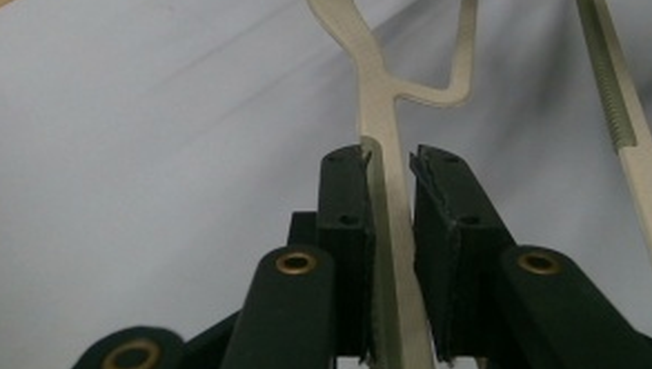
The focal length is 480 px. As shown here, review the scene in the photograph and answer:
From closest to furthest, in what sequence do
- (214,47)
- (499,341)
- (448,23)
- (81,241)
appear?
1. (499,341)
2. (81,241)
3. (448,23)
4. (214,47)

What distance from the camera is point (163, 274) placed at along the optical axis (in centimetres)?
21.0

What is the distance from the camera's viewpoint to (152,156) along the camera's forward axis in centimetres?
24.4

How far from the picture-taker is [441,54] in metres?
0.244

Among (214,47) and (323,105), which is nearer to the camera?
(323,105)

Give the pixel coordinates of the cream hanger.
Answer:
[392, 194]

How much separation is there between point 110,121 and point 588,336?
0.848 ft

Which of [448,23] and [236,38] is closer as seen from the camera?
[448,23]

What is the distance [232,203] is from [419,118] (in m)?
0.096

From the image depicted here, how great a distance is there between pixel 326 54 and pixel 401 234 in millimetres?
184

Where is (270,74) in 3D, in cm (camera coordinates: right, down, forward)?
(-3.0, -5.9, 25.8)

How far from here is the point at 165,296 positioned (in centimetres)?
20.5

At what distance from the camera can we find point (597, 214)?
0.189m

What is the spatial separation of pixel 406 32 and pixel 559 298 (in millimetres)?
218

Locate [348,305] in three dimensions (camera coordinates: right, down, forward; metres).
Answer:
(0.004, 0.019, 0.079)

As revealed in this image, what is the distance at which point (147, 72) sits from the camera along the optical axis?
0.276 metres

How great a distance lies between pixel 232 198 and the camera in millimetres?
223

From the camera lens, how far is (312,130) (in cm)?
23.4
